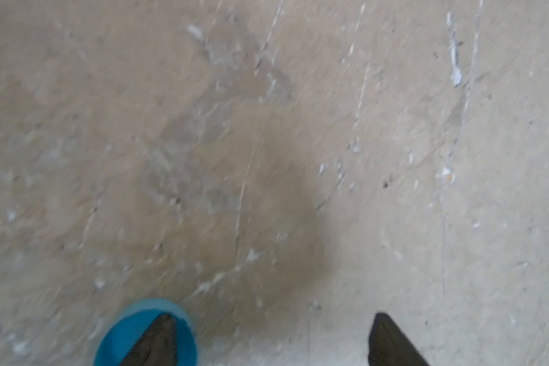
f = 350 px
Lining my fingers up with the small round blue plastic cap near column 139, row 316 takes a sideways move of four centimetres to the left.
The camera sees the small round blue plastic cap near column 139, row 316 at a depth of nine centimetres.
